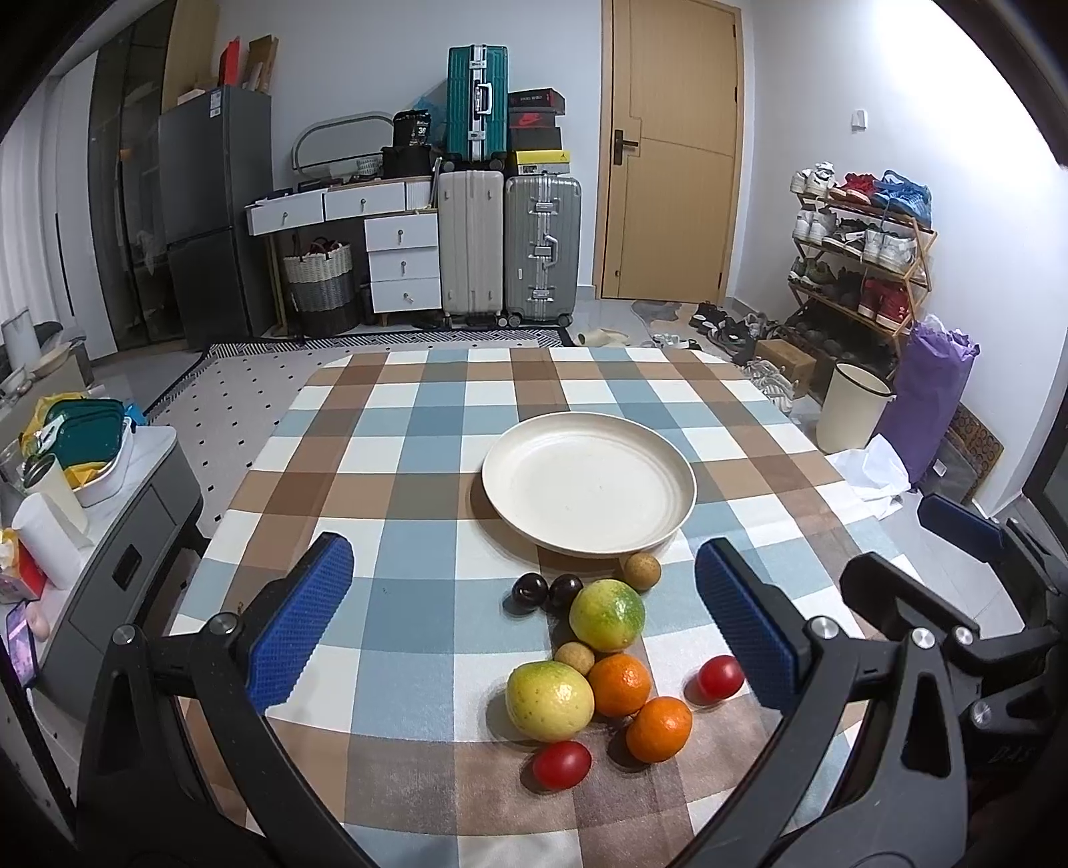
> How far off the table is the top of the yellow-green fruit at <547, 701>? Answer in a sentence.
Its top is 1.8 in up.
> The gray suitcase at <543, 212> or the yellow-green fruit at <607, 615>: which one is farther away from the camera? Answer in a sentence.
I'd go with the gray suitcase.
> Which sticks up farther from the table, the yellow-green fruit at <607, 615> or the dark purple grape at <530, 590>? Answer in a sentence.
It's the yellow-green fruit.
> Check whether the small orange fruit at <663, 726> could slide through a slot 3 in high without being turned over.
Yes
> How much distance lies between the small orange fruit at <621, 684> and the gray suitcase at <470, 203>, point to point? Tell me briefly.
Around 72.6 in.
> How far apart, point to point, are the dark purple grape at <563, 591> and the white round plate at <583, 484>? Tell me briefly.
~5.4 in
